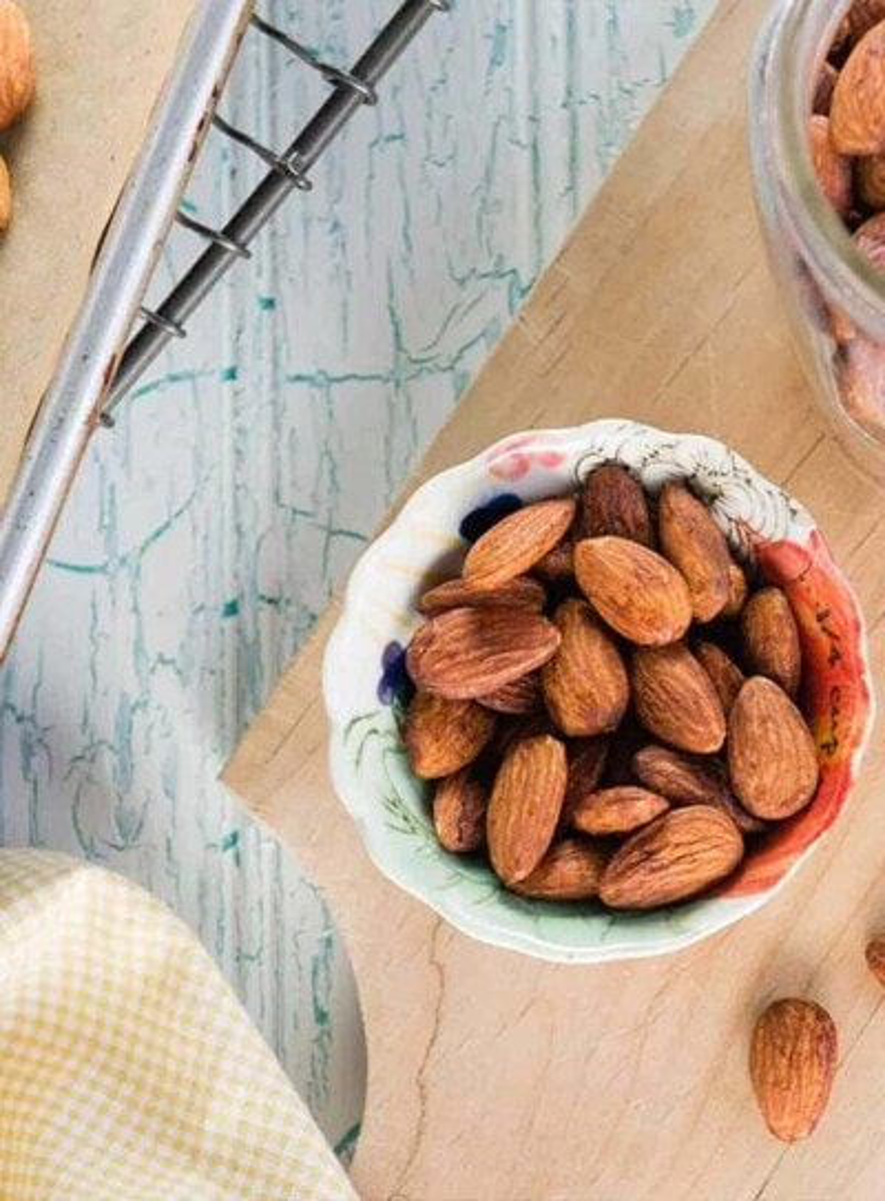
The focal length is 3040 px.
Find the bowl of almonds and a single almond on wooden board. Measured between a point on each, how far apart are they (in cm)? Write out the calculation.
Bowl of almonds: pixel (598, 691), depth ≈ 47.9 cm
Single almond on wooden board: pixel (793, 1067), depth ≈ 49.9 cm
Offset across the image ≈ 7.0 cm
Depth offset = 49.9 - 47.9 = 2.0 cm
Total distance = √(offset across the image² + depth offset²) = √(7.0² + 2.0²) = 7.3 cm
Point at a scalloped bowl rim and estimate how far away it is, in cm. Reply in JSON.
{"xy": [366, 803], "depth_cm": 48.3}
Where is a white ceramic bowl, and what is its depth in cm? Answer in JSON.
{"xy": [443, 549], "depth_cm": 48.9}
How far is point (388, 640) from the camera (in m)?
0.49
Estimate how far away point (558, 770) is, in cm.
47.6
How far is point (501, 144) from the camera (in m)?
0.56
